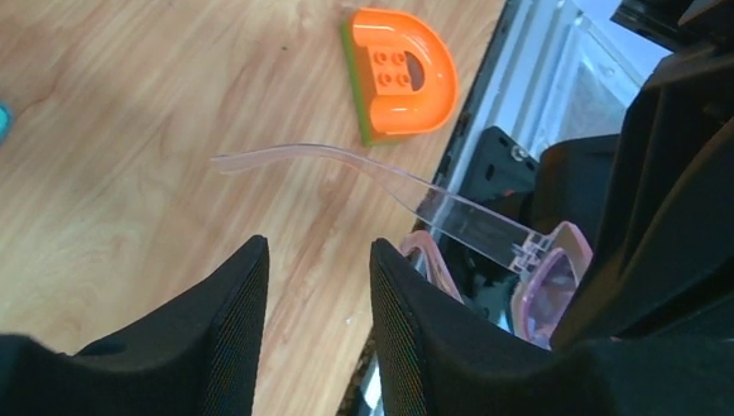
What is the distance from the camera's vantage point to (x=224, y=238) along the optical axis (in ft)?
1.080

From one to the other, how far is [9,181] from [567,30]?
1.734 ft

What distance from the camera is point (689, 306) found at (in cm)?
12.6

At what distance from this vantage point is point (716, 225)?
104 millimetres

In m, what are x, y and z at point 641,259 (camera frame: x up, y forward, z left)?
(-0.011, 0.124, -0.059)

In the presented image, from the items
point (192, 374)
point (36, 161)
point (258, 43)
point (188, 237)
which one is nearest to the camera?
point (192, 374)

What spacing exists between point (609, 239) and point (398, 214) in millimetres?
256

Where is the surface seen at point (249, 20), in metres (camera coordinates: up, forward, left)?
(0.129, 0.366, 0.082)

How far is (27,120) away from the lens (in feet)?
0.907

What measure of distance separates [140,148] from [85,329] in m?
0.105

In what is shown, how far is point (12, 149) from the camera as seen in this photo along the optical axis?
270mm

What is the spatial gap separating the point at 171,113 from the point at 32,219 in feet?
0.327

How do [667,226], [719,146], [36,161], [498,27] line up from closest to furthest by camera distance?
[719,146], [667,226], [36,161], [498,27]

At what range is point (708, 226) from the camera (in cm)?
10.5

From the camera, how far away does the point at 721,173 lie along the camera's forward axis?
0.094 m

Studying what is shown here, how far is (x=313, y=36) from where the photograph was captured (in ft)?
1.294

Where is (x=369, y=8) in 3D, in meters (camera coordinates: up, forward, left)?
(0.146, 0.395, -0.001)

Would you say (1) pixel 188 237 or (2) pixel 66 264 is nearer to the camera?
(2) pixel 66 264

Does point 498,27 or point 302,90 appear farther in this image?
point 498,27

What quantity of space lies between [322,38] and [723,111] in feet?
1.033

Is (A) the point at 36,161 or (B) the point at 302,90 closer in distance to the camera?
(A) the point at 36,161

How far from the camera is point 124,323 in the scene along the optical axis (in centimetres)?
28.9

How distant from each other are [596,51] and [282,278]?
446 mm
